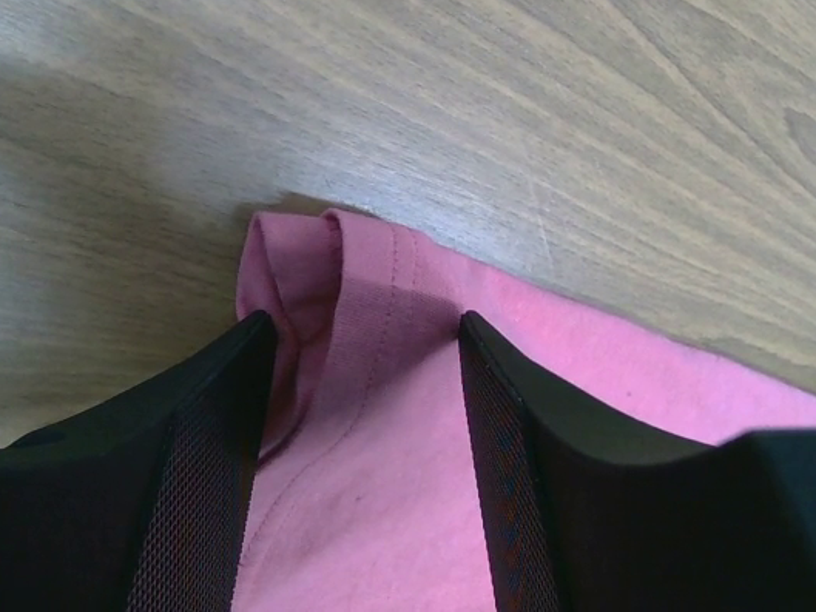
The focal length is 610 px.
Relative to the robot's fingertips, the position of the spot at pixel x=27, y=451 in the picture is lower.
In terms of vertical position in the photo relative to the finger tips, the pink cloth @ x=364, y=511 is further down.
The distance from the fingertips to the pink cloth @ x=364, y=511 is 69 mm.
